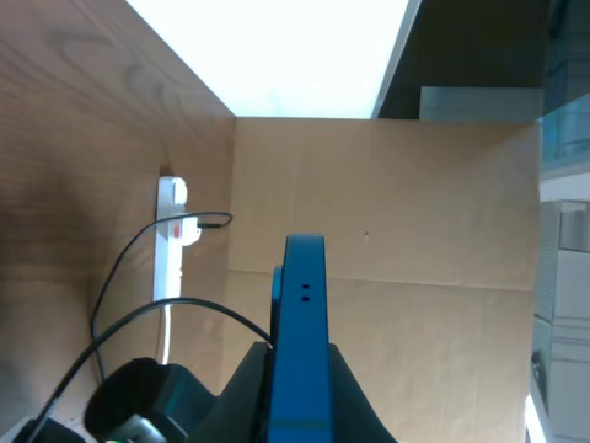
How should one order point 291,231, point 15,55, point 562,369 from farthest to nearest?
point 562,369 > point 291,231 > point 15,55

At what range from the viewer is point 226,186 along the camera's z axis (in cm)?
104.1

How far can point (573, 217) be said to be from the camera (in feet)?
10.35

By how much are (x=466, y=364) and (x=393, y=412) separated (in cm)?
21.7

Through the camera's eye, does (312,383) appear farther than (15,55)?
No

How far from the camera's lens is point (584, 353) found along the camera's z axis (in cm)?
305.2

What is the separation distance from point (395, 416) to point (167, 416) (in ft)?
2.96

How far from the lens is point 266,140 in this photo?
3.512 feet

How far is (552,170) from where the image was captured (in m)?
2.02

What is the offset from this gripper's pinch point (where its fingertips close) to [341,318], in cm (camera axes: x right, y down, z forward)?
(11.8, 21.3, 92.8)

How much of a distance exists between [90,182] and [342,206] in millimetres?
675

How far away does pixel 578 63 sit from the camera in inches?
109.22

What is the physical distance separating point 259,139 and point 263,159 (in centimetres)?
5.5

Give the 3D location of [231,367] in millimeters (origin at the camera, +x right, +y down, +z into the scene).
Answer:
(-170, 391, 1072)

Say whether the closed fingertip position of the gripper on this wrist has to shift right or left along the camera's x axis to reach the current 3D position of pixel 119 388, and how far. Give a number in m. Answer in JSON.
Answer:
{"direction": "left", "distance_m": 0.120}

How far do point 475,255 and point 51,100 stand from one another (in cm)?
93.1

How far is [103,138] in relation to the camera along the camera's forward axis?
0.49 m

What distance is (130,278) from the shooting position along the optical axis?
1.889 feet

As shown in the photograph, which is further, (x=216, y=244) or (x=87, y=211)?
(x=216, y=244)

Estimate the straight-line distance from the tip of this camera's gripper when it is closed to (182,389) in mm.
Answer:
196

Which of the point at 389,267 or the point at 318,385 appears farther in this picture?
the point at 389,267

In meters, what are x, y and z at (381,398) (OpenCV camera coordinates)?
(0.219, 0.445, 1.001)

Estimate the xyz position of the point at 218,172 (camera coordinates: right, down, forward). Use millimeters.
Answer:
(-185, -117, 966)

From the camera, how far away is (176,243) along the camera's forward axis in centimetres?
62.5

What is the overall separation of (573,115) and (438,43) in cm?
246.8

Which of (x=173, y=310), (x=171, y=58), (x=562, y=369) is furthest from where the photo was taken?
(x=562, y=369)

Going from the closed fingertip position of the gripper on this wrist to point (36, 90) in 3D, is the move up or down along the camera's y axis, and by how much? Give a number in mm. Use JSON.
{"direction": "up", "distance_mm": 156}
